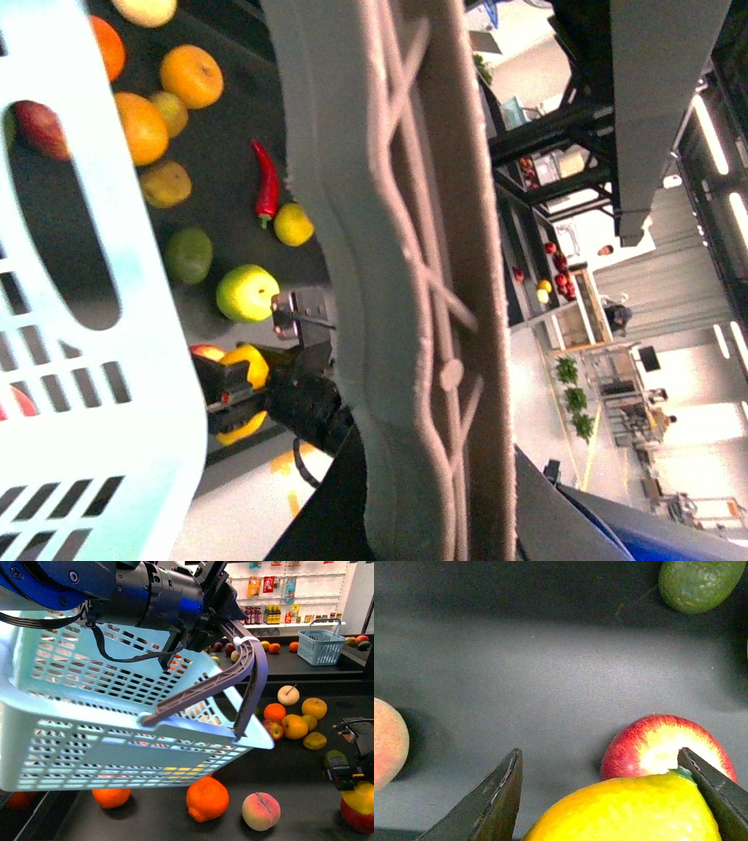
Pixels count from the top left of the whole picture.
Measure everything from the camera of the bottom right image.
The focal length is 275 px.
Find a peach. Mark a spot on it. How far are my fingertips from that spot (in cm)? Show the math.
Where the fingertips would meet: at (597, 759), depth ≈ 10.0 cm
Peach: at (375, 743), depth ≈ 17.9 cm
Forward = object depth - fingertip depth = 17.9 - 10.0 = 7.9 cm
Right of the fingertips ≈ -14.0 cm
Down from the fingertips ≈ 0.8 cm
Straight-line distance = √(forward² + right² + down²) = √(7.9² + (-14.0)² + 0.8²) = 16.1 cm
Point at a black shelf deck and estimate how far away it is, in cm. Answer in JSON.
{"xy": [527, 667], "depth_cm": 24.3}
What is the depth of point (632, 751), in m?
0.17
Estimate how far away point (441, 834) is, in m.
0.06
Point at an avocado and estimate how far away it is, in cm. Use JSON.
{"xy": [702, 567], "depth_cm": 20.3}
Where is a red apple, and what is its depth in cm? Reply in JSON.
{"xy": [658, 743], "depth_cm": 17.2}
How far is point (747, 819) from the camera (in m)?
0.07
